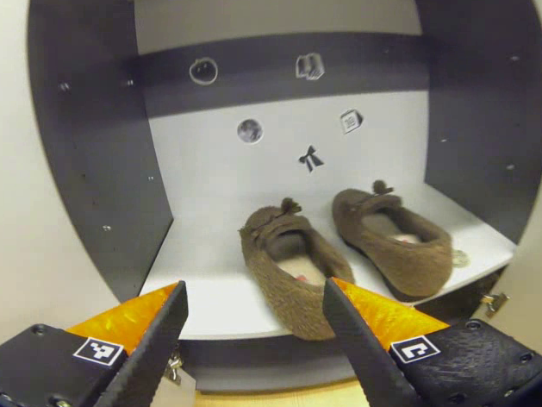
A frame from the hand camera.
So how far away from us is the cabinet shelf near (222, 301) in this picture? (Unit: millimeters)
Approximately 285 millimeters.
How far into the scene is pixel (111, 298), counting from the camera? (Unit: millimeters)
It's about 199 millimeters away.
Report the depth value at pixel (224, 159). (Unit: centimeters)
43.4 centimeters, roughly.
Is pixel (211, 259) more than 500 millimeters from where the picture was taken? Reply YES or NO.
NO.
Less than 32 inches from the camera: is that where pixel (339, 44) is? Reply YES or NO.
YES.
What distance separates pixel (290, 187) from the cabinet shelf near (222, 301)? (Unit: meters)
That's roughly 0.256 meters.
